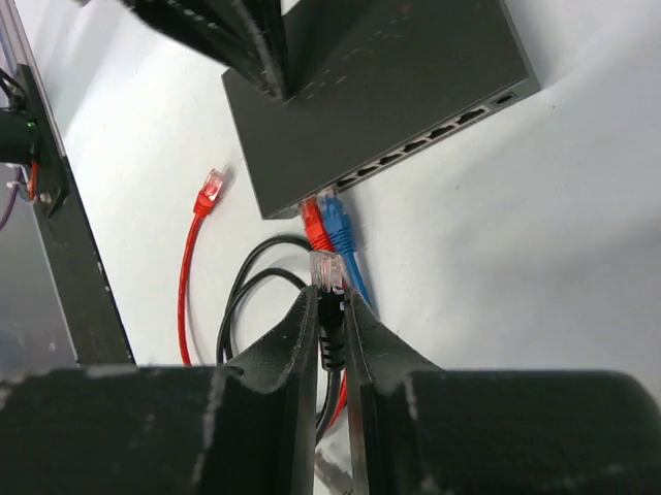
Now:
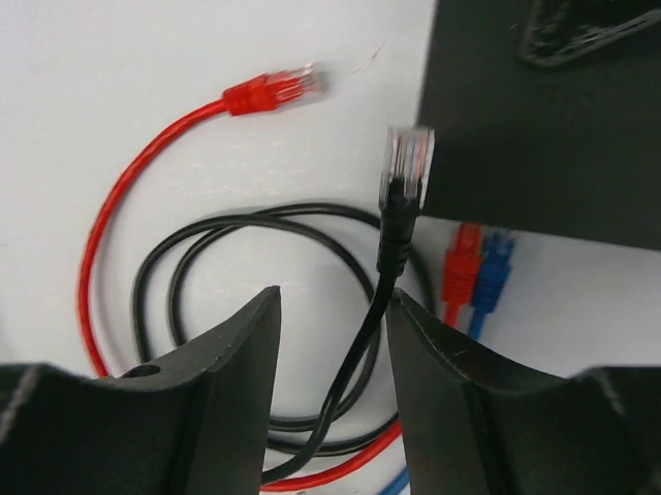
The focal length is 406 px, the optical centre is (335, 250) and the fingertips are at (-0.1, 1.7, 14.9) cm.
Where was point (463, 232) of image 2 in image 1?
[304, 211]
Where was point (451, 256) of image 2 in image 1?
[306, 229]
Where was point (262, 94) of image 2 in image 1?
[206, 200]
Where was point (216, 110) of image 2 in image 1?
[198, 220]
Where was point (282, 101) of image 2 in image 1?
[215, 197]
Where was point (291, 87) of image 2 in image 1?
[210, 188]
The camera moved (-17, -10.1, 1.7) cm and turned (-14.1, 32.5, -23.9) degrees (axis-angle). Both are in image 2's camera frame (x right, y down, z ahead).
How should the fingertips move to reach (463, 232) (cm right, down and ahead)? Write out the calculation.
Match in image 1: (304, 211)
Lens distortion: small
With the camera's turn undone = (304, 211) rotated by (14.1, -32.5, 23.9) degrees = (78, 13)
Shift in x = 78 - 463 = -385 px
Pixels from centre = 78 - 335 = -257 px
Depth = (focal length * move right - pixels from centre * move ahead) / shift = (406 * (-17) - (-257) * 1.7) / (-385) = (-6902 - (-436.9)) / (-385) = -6465.1 / (-385) = 16.8 cm
Right of the camera = (x - centre x) * depth / focal length = (463 - 335) * 16.8 / 406 = 5.3 cm
Down from the camera = (y - centre y) * depth / focal length = (232 - 250) * 16.8 / 406 = -0.7 cm
Offset = (right, down, depth) - fingertips = (5.3, -0.7, 16.8) - (-0.1, 1.7, 14.9) = (5.4, -2.4, 1.9) cm
Would closing now pinch that exact spot? no
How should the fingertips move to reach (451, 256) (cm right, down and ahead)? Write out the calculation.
Match in image 1: (306, 229)
Lens distortion: small
With the camera's turn undone = (306, 229) rotated by (14.1, -32.5, 23.9) degrees = (73, 37)
Shift in x = 73 - 451 = -378 px
Pixels from centre = 73 - 335 = -262 px
Depth = (focal length * move right - pixels from centre * move ahead) / shift = (406 * (-17) - (-262) * 1.7) / (-378) = (-6902 - (-445.4)) / (-378) = -6456.6 / (-378) = 17.1 cm
Right of the camera = (x - centre x) * depth / focal length = (451 - 335) * 17.1 / 406 = 4.9 cm
Down from the camera = (y - centre y) * depth / focal length = (256 - 250) * 17.1 / 406 = 0.3 cm
Offset = (right, down, depth) - fingertips = (4.9, 0.3, 17.1) - (-0.1, 1.7, 14.9) = (5.0, -1.4, 2.2) cm
Would closing now pinch that exact spot? no
